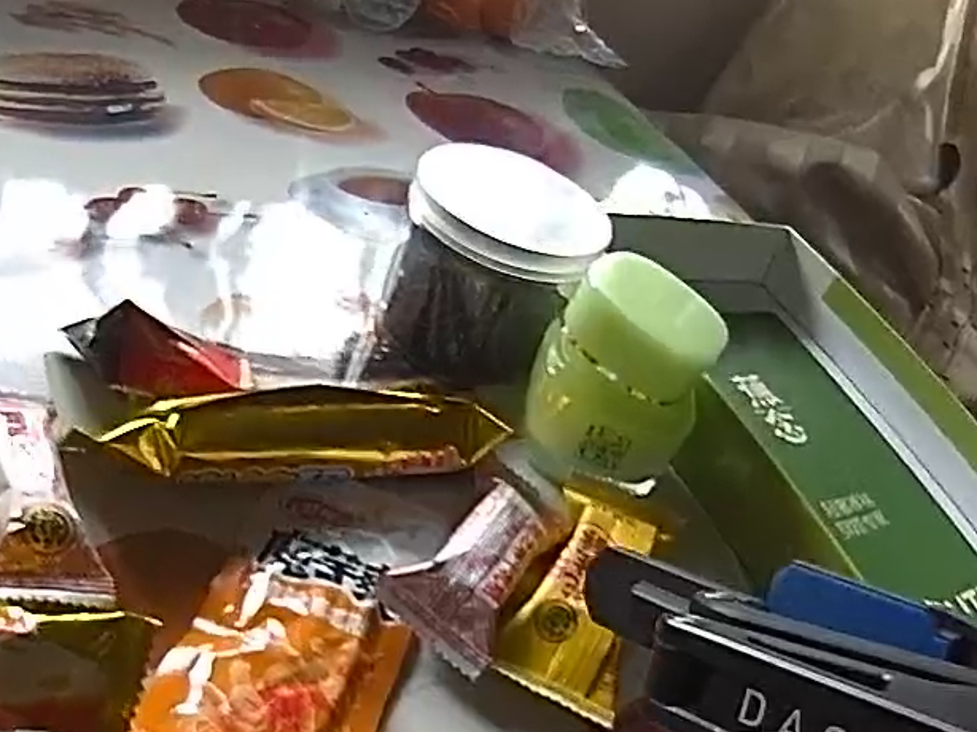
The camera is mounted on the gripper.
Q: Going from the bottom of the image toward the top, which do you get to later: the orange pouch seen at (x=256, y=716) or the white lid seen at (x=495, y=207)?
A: the white lid
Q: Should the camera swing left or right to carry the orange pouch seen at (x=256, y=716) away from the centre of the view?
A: right
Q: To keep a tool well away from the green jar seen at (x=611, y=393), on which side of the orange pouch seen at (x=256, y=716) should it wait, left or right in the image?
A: left
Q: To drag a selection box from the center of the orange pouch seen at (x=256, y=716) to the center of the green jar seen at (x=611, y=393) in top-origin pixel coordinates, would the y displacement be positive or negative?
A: negative
